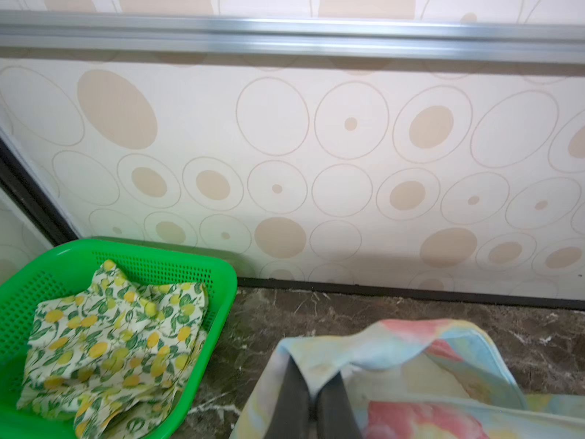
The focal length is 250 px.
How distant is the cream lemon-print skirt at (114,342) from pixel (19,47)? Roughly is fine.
400 mm
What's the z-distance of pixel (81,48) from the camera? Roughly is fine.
293 mm
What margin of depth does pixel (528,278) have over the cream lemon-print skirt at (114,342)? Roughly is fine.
67 mm
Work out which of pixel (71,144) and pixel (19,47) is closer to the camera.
pixel (19,47)
